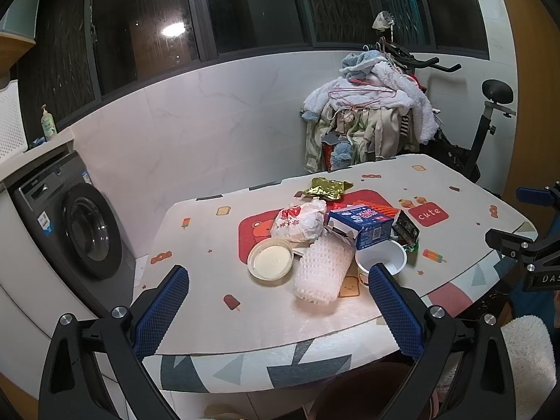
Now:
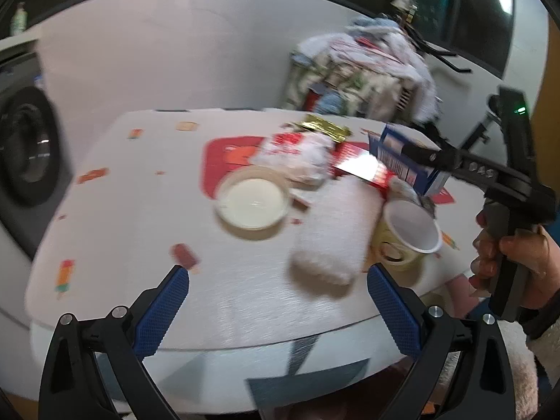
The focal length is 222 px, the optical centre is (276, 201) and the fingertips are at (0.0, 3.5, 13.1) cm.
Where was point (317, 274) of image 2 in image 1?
[311, 301]
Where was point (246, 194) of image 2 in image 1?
[267, 258]
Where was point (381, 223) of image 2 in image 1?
[354, 261]
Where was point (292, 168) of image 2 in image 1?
[294, 234]
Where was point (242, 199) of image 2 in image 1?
[264, 261]
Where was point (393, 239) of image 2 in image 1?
[362, 271]
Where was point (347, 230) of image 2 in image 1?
[326, 271]
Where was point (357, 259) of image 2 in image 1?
[335, 288]
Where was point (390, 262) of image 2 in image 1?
[368, 286]
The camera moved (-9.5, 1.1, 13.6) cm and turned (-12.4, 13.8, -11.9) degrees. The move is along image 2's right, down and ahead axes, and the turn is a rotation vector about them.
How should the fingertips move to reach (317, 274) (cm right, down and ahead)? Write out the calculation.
Same point in image 1: (311, 301)
Lens distortion: small
Without the rotation = (311, 301) rotated by (12.4, -13.8, 11.9) degrees = (242, 247)
Disparity in x = 242 - 317 = -75 px
Pixels from centre = 242 - 276 = -34 px
Depth = (focal length * move right - pixels from centre * move ahead) / disparity = (222 * (-9.5) - (-34) * 13.6) / (-75) = (-2109 - (-462.4)) / (-75) = -1646.6 / (-75) = 22.0 cm
Right of the camera: about 4.3 cm
Down from the camera: about 7.6 cm
Offset = (right, down, depth) - fingertips = (4.3, 7.6, 22.0) - (0.0, 3.5, 13.1) = (4.3, 4.1, 8.9) cm
Between the fingers? no
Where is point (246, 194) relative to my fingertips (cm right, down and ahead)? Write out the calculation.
Same point in image 1: (267, 258)
Lens distortion: small
Without the rotation = (267, 258) rotated by (12.4, -13.8, 11.9) degrees = (206, 202)
Disparity in x = 206 - 246 = -40 px
Pixels from centre = 206 - 276 = -70 px
Depth = (focal length * move right - pixels from centre * move ahead) / disparity = (222 * (-9.5) - (-70) * 13.6) / (-40) = (-2109 - (-952)) / (-40) = -1157 / (-40) = 28.9 cm
Right of the camera = (x - centre x) * depth / focal length = (246 - 276) * 28.9 / 222 = -3.9 cm
Down from the camera = (y - centre y) * depth / focal length = (194 - 201) * 28.9 / 222 = -0.9 cm
Offset = (right, down, depth) - fingertips = (-3.9, -0.9, 28.9) - (0.0, 3.5, 13.1) = (-3.9, -4.4, 15.8) cm
Between the fingers? no
